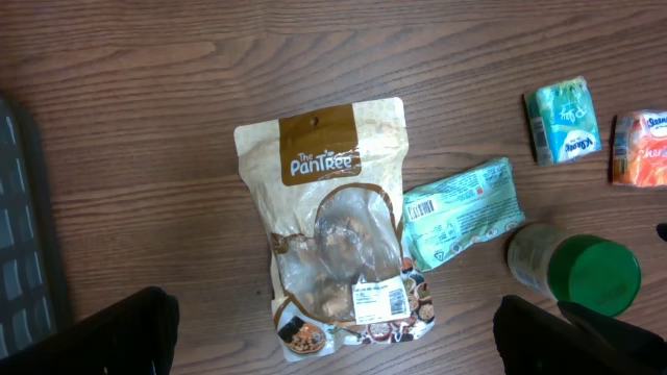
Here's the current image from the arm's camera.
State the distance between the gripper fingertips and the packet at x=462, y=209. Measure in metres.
0.257 m
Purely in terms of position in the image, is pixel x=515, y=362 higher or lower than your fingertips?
lower
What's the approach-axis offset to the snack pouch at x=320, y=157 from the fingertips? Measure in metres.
0.201 m
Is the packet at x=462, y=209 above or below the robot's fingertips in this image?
above
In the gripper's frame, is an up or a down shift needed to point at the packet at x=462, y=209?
down
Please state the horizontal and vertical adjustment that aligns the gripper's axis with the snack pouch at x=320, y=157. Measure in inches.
left: 0.5 in, down: 1.3 in
